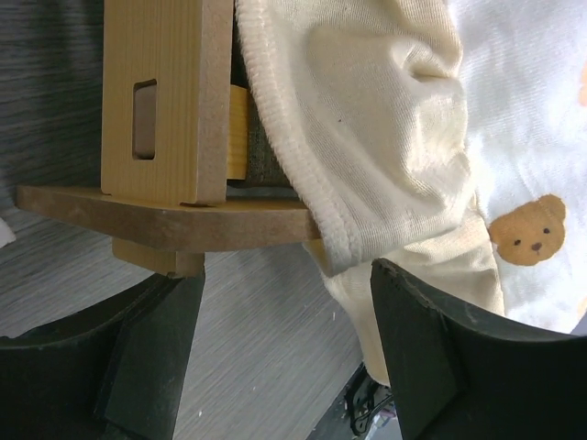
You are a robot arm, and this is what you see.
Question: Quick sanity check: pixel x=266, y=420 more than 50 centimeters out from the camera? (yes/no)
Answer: no

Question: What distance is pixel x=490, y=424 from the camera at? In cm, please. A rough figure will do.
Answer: roughly 7 centimeters

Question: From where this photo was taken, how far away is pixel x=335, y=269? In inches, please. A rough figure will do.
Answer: roughly 4 inches

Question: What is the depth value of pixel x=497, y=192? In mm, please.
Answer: roughly 168 millimeters

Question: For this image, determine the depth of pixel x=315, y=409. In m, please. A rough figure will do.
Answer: roughly 0.34 meters

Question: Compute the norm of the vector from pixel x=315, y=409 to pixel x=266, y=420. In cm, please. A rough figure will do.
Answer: roughly 8 centimeters

